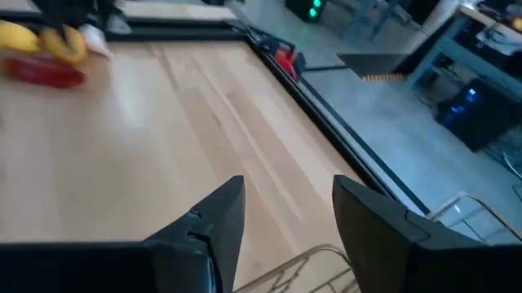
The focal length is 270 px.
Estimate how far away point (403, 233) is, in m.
0.061
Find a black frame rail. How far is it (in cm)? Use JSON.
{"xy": [152, 29], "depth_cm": 58.5}
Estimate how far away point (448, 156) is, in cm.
220.8
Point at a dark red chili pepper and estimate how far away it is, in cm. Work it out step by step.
Position in the image: (41, 70)
Endpoints: (41, 84), (46, 58)
Size in pixels = √((46 - 41)² + (84 - 58)²) = 26 px
True size ≈ 4.1 cm
Depth = focal length × true size / size in pixels = 270 × 4.1 / 26 = 42.6 cm
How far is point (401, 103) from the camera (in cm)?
259.8
